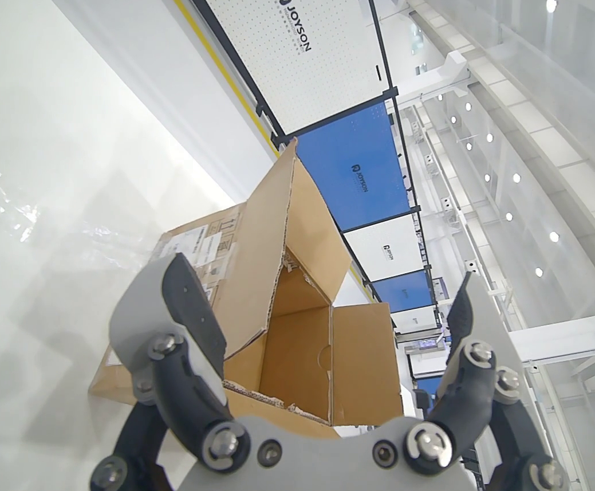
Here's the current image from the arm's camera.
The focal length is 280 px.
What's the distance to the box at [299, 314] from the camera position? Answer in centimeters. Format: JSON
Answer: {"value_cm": 59.7}
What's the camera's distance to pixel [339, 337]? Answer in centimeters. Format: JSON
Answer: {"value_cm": 53.0}
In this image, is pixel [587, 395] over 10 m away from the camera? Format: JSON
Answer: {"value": false}
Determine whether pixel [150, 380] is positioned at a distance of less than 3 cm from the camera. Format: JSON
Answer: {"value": false}
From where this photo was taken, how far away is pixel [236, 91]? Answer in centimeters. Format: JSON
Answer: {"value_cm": 221.7}
